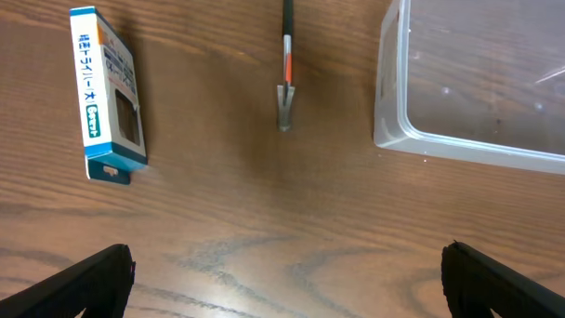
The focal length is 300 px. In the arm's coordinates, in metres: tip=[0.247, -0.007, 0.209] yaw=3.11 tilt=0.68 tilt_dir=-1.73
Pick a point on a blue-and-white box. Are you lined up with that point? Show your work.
Blue-and-white box: at (107, 81)
Spot straight below the gripper: (270, 229)
Gap right in the picture: about -0.142 m
Gap up in the picture: about 0.122 m
Picture right, in the arm's axes = (cos(yaw), sin(yaw)) = (cos(3.11), sin(3.11)) = (-1.000, 0.032)
Picture up, in the arm's axes = (-sin(yaw), cos(yaw)) = (-0.032, -1.000)
Move = gap right * picture right + gap up * picture up = -0.142 * (-1.000, 0.032) + 0.122 * (-0.032, -1.000) = (0.138, -0.127) m
Goal = tip + move = (0.247, -0.007) + (0.138, -0.127) = (0.385, -0.134) m
Length of the move = sqrt(0.138^2 + (-0.127)^2) = 0.188 m
Lined up (within 0.02 m)? 0.188 >= 0.02, so no
